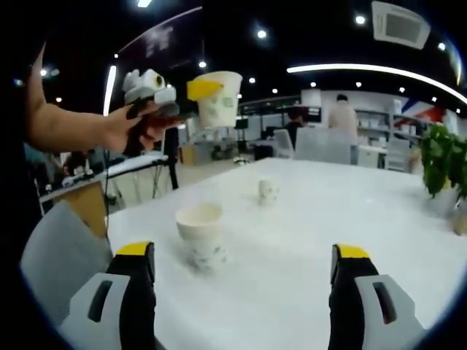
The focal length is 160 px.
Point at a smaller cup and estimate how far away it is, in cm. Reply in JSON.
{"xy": [268, 187], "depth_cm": 42.4}
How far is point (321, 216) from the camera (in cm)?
36.1
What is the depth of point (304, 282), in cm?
18.3
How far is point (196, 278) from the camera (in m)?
0.206
